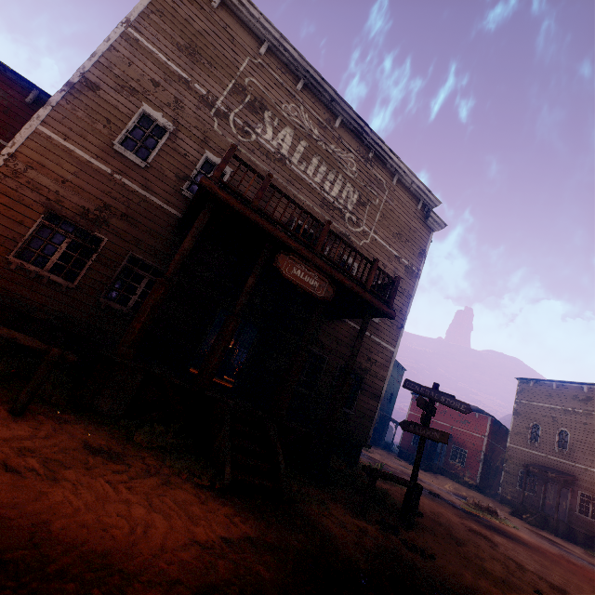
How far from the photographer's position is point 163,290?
598cm

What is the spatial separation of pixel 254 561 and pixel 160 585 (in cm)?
110

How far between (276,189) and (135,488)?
20.2 feet

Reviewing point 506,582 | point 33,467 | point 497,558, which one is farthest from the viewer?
point 497,558

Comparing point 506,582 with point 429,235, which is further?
point 429,235

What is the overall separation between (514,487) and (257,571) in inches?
1231

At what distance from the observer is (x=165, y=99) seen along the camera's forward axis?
8914mm

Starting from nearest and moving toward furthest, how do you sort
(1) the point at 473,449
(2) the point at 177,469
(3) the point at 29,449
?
(3) the point at 29,449 → (2) the point at 177,469 → (1) the point at 473,449

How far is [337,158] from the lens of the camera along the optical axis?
1219 cm

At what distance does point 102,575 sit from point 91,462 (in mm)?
1740

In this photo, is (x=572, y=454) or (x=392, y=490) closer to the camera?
(x=392, y=490)

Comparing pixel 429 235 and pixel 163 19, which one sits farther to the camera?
pixel 429 235

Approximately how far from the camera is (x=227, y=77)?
998 cm

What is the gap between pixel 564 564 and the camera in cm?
1070

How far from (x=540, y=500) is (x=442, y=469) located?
7788 mm

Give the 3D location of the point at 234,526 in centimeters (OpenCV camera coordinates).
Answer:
(-73, 268, 348)

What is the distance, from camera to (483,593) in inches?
187

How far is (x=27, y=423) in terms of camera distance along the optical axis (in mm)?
3797

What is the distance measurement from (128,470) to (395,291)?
296 inches

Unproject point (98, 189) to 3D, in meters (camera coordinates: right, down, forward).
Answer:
(-5.30, -2.88, 7.91)

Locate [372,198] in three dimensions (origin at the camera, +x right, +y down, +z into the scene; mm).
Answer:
(3280, -4340, 13039)

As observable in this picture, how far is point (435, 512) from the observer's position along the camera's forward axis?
984cm

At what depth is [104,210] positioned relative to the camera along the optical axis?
7.96 m
